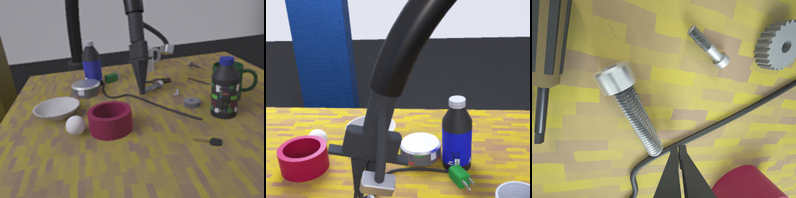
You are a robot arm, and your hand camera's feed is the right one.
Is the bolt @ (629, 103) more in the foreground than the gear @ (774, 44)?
Yes
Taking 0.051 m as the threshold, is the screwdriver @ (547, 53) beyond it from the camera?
Yes
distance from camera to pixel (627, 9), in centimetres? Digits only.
8.4
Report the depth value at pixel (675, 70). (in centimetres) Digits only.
11.0
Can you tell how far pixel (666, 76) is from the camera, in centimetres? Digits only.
10.9
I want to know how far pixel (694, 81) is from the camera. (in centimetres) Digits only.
11.8
